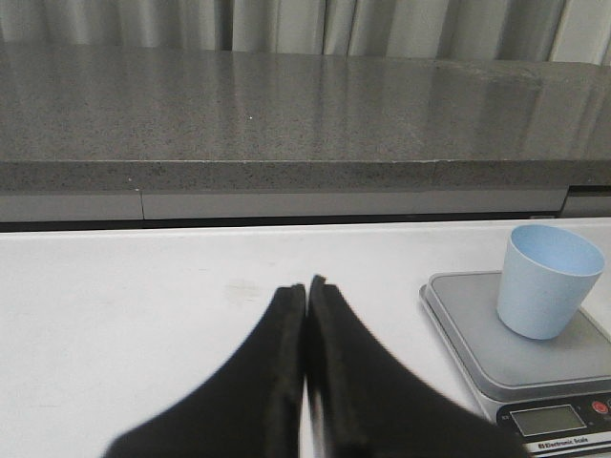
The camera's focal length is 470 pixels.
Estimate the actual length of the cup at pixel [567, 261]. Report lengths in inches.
3.8 inches
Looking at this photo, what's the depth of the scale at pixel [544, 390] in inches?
14.7 inches
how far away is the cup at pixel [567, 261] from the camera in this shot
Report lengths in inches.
16.0 inches
